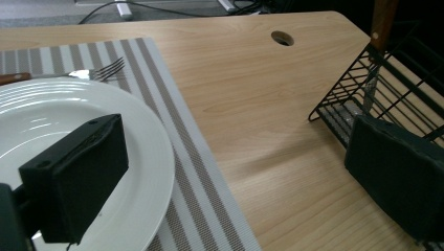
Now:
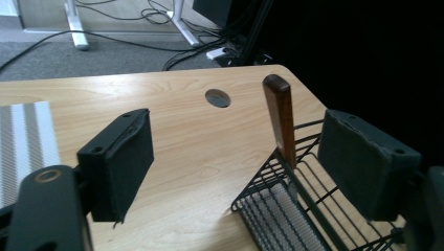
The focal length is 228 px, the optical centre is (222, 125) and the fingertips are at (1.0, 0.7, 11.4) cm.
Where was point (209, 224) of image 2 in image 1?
[293, 128]
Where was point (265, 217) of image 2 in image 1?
[340, 124]
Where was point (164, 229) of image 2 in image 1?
[259, 128]
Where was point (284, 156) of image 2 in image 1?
[377, 46]
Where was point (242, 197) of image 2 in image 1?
[320, 107]
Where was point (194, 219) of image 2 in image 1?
[281, 123]
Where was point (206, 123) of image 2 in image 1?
[276, 58]
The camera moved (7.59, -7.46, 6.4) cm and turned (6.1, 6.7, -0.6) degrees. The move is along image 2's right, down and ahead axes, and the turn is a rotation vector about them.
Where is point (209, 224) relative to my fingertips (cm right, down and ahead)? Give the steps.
Same point in image 1: (293, 128)
Lens distortion: small
With the camera's turn undone = (293, 128) rotated by (-6.1, -6.7, 0.6) degrees = (265, 153)
Disparity in y = 153 - 224 = -71 px
Pixels from centre = 153 - 125 = 28 px
Depth = (focal length · move down - pixels from centre · move ahead) / disparity = (228 · (-7.46) - 28 · 6.4) / (-71) = (-1700.88 - 179.2) / (-71) = -1880.08 / (-71) = 26.5 cm
Right of the camera = (x - centre x) · depth / focal length = (209 - 222) · 26.5 / 228 = -1.5 cm
Down from the camera = (y - centre y) · depth / focal length = (224 - 125) · 26.5 / 228 = 11.5 cm
From the fingertips = (right, down, depth) - fingertips = (-1.5, 11.5, 26.5) - (1.0, 0.7, 11.4) = (-2.5, 10.8, 15.1) cm
If I closed now, would that point be between the fingertips? no
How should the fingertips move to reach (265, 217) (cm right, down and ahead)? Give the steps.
Same point in image 1: (340, 124)
Lens distortion: small
With the camera's turn undone = (340, 124) rotated by (-6.1, -6.7, 0.6) degrees = (308, 149)
Disparity in y = 149 - 217 = -68 px
Pixels from centre = 149 - 125 = 24 px
Depth = (focal length · move down - pixels from centre · move ahead) / disparity = (228 · (-7.46) - 24 · 6.4) / (-68) = (-1700.88 - 153.6) / (-68) = -1854.48 / (-68) = 27.3 cm
Right of the camera = (x - centre x) · depth / focal length = (265 - 222) · 27.3 / 228 = 5.1 cm
Down from the camera = (y - centre y) · depth / focal length = (217 - 125) · 27.3 / 228 = 11.0 cm
From the fingertips = (right, down, depth) - fingertips = (5.1, 11.0, 27.3) - (1.0, 0.7, 11.4) = (4.1, 10.3, 15.9) cm
If I closed now, would that point be between the fingertips? no
